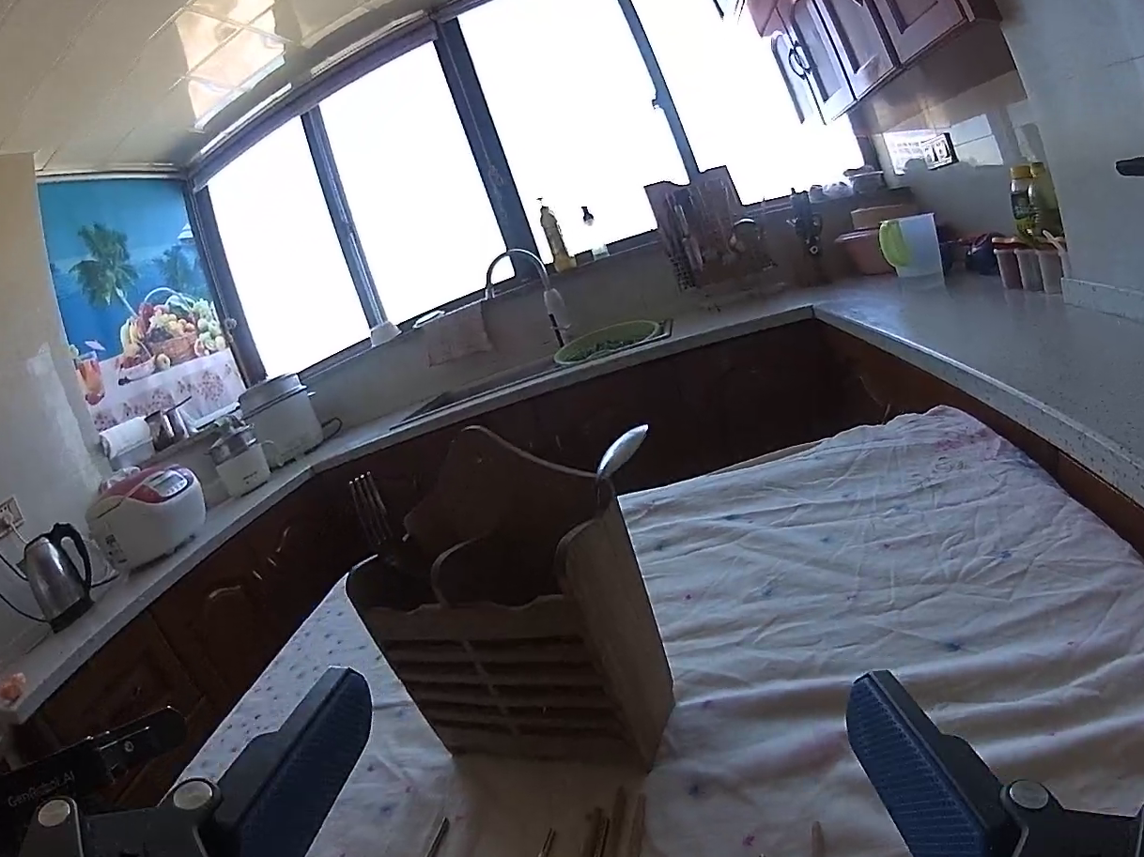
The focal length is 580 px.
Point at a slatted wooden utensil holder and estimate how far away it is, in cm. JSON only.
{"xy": [527, 650], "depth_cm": 27.0}
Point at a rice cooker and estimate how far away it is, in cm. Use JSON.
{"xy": [141, 515], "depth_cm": 102.2}
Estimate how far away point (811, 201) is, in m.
1.521
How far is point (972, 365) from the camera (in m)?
0.525
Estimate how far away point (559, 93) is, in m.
1.692
